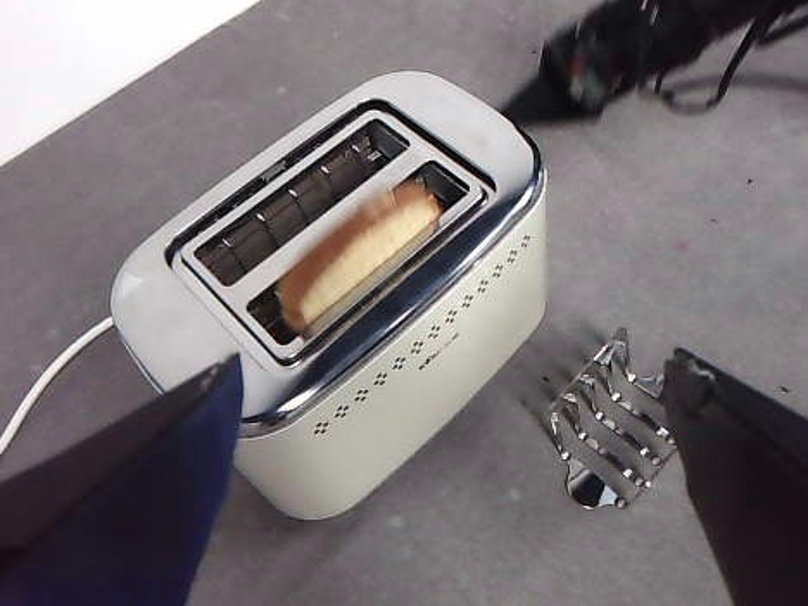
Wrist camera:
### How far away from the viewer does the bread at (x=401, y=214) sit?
43.6 centimetres.

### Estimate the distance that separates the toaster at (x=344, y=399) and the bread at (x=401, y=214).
10.4 centimetres.

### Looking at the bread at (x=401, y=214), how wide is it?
3.1 centimetres.

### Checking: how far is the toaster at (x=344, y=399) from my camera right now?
41.8 centimetres.

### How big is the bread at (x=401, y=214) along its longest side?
10.7 centimetres.

